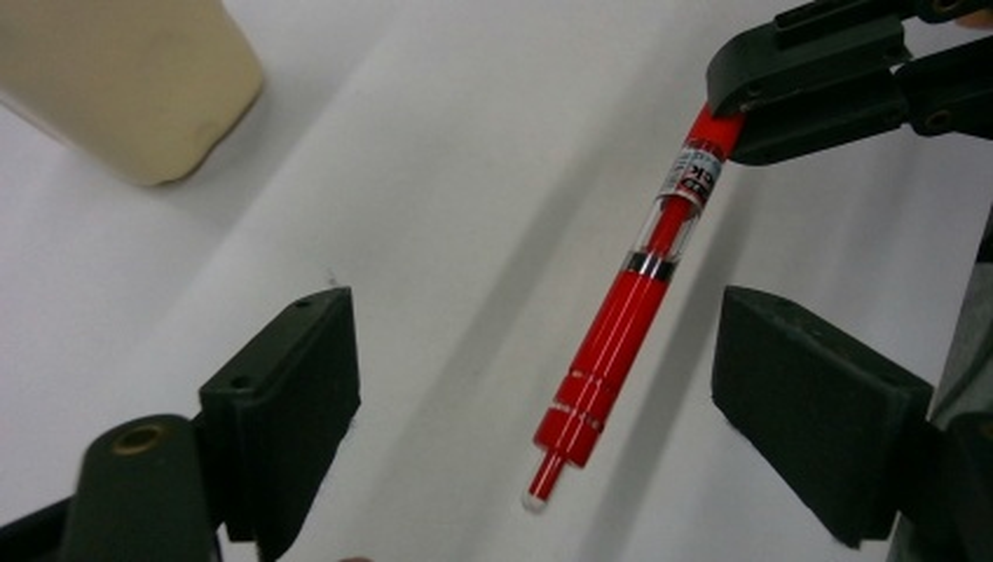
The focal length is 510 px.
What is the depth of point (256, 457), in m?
0.065
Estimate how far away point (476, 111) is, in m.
0.237
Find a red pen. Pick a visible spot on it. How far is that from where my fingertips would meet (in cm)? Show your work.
Where the fingertips would meet: at (539, 315), depth ≈ 11.4 cm
Red pen: at (628, 317), depth ≈ 10.8 cm
Forward = object depth − fingertip depth = 10.8 − 11.4 = -0.6 cm
Right of the fingertips ≈ 1.9 cm
Down from the fingertips ≈ 0.0 cm
Total distance = √(forward² + right² + down²) = √((-0.6)² + 1.9² + 0.0²) = 2.0 cm
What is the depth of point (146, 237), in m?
0.225
